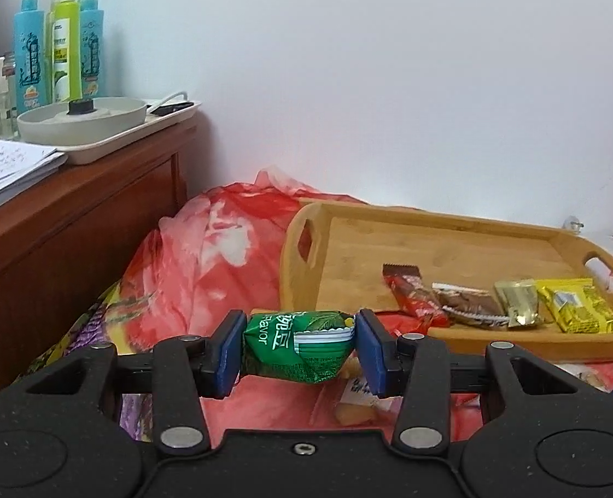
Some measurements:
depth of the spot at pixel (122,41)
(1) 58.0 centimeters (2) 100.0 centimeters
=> (1) 58.0 centimeters
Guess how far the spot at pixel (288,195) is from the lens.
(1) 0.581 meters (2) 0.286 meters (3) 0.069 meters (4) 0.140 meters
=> (1) 0.581 meters
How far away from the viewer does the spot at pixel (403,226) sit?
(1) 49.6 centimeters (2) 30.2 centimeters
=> (1) 49.6 centimeters
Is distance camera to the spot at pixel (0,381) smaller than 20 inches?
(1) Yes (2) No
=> (1) Yes
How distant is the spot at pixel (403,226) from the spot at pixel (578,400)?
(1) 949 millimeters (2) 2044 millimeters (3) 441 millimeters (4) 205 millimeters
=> (3) 441 millimeters
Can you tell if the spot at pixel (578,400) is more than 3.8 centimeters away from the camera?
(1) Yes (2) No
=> (1) Yes
